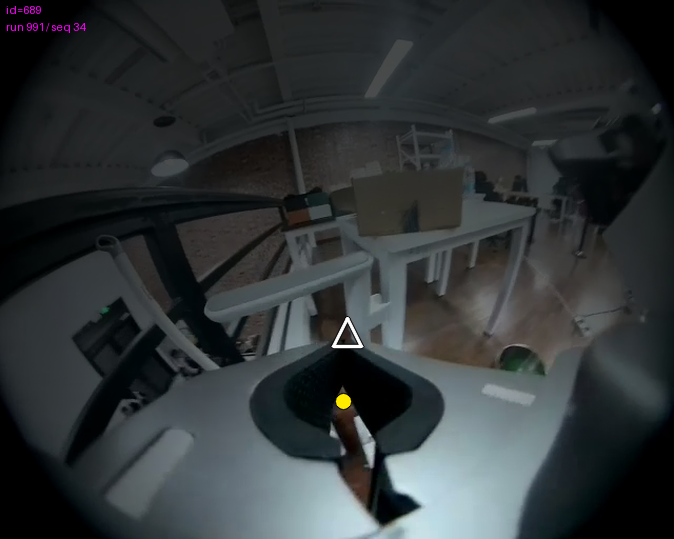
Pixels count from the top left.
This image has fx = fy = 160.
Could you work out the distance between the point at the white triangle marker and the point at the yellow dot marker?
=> about 48.4 cm
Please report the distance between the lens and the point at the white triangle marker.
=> about 109.9 cm
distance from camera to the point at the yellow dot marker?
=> about 66.7 cm
